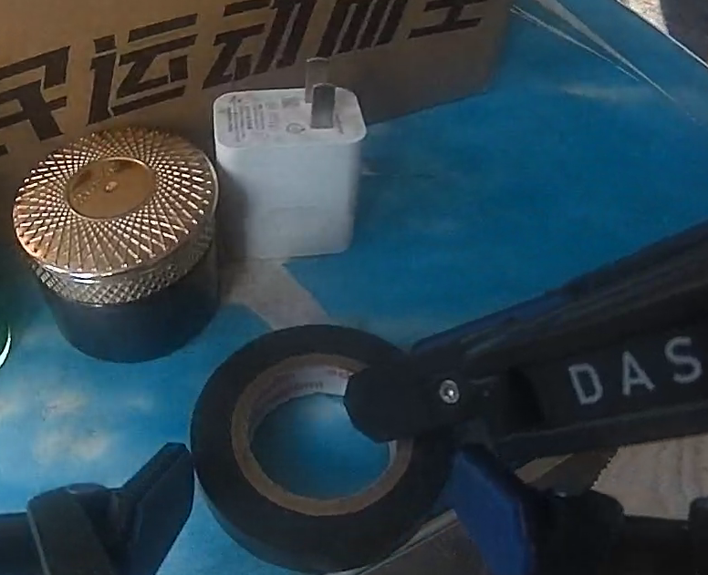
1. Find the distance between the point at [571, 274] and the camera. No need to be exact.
24 cm
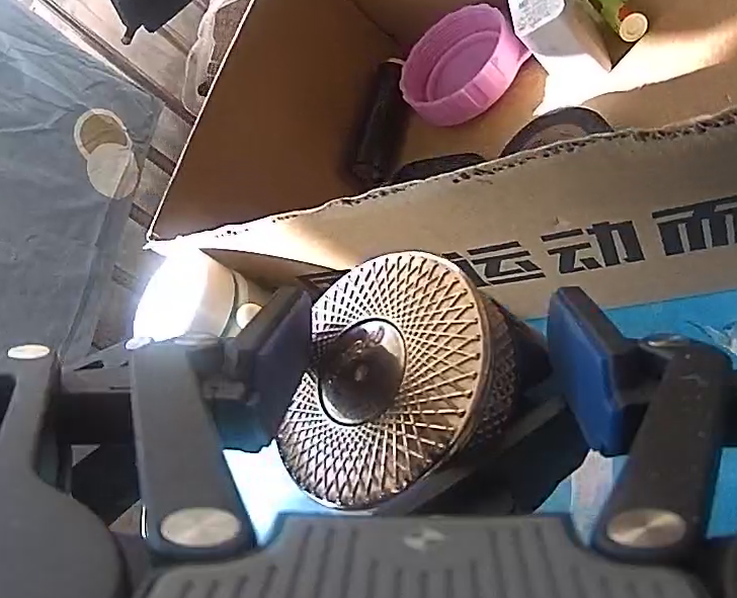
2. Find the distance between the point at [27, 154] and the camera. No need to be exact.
141 cm
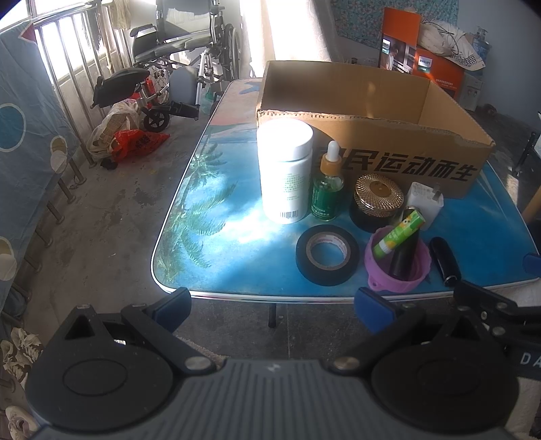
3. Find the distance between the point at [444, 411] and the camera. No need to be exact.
3 cm
